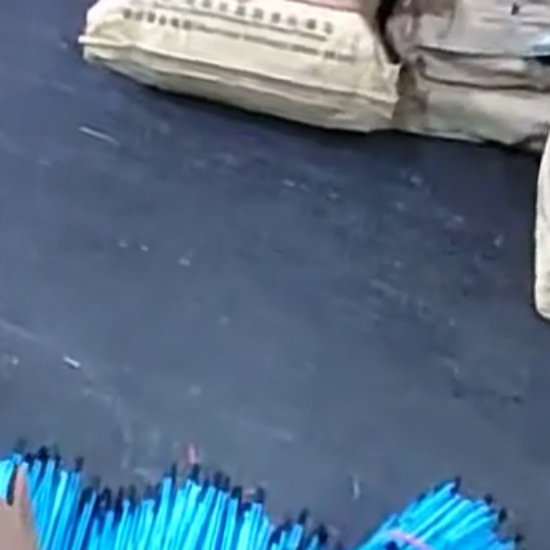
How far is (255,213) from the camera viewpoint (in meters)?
1.809

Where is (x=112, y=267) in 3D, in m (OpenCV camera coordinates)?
(-0.264, -0.011, 1.748)

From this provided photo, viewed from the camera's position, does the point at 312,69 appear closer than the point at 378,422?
No

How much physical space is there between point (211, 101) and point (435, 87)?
400 mm

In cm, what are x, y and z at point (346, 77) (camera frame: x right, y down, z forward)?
(12.1, -33.6, 184.0)

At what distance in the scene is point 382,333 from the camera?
165.4cm

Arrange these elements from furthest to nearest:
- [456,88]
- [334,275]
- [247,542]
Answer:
[456,88]
[334,275]
[247,542]

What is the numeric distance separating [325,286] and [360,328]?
0.296 feet

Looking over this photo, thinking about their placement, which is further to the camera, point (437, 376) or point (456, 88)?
point (456, 88)

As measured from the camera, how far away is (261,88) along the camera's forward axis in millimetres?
1916

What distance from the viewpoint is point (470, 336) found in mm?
1625

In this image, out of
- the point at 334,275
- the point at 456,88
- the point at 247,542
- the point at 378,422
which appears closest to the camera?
the point at 247,542

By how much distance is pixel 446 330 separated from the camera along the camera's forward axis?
1637 millimetres

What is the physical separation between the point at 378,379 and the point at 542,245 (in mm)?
302

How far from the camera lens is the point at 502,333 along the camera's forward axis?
1624mm

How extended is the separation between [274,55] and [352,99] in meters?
0.156

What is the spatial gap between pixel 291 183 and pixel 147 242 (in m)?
0.271

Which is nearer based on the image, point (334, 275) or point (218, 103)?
point (334, 275)

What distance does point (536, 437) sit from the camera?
1498 millimetres

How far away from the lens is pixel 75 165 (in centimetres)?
182.6

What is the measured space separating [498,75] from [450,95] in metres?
0.091

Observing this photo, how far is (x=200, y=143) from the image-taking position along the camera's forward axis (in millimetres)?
1881

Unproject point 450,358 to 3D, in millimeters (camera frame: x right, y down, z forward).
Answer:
(252, 121, 1605)
